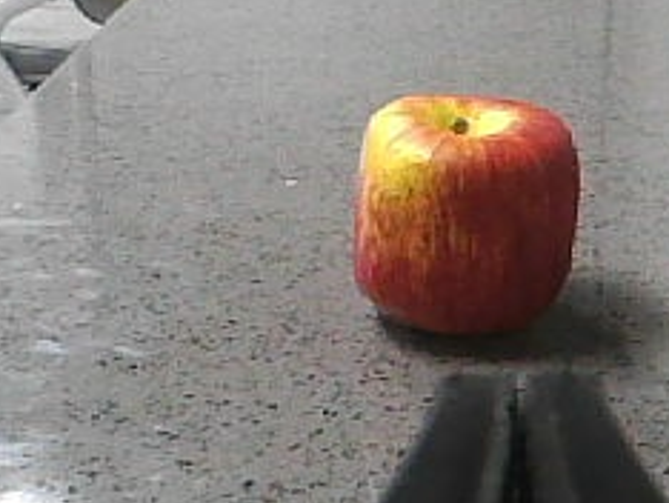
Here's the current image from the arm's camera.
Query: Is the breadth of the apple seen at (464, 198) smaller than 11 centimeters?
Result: yes
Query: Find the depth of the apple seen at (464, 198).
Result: 396 millimeters
